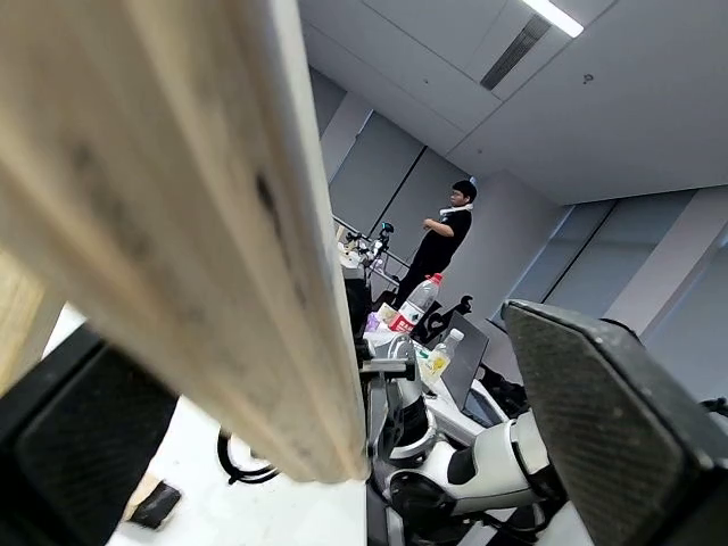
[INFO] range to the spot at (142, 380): 6 cm
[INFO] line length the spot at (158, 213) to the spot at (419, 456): 45 cm
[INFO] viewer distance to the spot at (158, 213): 5 cm
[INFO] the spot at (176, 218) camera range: 5 cm
